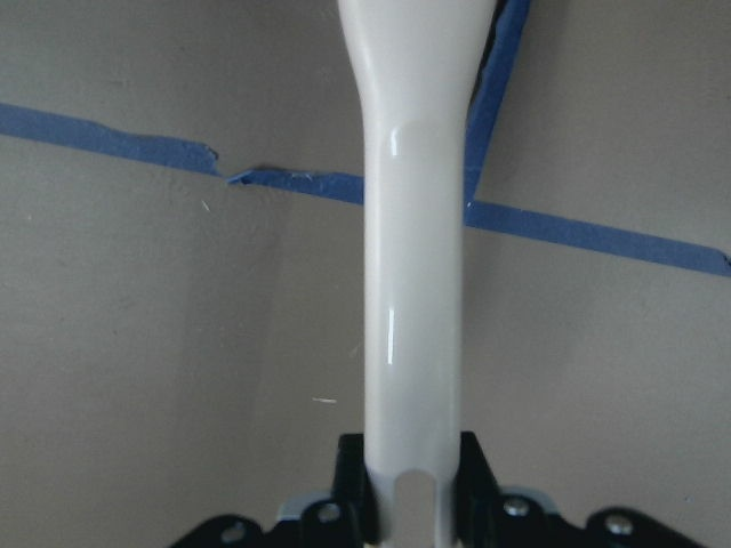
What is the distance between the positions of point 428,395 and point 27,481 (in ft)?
0.680

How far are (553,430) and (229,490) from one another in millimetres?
146

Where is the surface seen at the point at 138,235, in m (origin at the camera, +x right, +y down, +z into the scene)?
(-0.083, -0.012, 0.187)

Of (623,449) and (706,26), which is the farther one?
(623,449)

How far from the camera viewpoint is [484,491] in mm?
123

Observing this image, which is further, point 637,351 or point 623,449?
point 623,449

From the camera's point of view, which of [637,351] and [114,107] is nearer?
[114,107]

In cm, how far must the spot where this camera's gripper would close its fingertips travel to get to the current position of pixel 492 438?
8.3

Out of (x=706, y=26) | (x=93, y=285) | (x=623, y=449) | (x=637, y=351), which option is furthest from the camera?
(x=623, y=449)

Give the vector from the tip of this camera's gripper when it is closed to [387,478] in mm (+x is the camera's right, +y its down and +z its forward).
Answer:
(-7, -10, -33)

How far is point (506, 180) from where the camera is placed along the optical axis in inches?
7.21

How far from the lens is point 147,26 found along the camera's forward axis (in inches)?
6.30

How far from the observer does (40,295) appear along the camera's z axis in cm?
19.5

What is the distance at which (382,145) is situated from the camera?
11.7 cm

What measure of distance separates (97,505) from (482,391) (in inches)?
7.10

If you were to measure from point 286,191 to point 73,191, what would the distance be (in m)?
0.072

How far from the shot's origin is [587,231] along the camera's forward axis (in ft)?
0.631

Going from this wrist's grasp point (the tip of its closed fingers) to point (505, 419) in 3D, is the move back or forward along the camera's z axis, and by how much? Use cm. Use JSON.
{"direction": "forward", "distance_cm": 6.6}

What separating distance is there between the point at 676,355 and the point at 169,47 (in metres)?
0.221

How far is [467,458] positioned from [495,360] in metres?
0.079

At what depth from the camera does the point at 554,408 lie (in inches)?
8.84

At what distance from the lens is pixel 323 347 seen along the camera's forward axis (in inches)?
8.21

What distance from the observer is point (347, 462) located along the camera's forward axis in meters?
0.137

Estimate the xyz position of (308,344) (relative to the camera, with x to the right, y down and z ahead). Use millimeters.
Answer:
(-25, 29, 208)

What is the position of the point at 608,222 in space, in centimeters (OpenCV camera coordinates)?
(8.5, -1.8, 19.1)

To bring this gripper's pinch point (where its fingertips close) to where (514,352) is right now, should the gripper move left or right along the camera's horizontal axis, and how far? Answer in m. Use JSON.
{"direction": "right", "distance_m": 0.046}

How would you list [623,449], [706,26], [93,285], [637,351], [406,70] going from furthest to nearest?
[623,449] → [637,351] → [93,285] → [706,26] → [406,70]
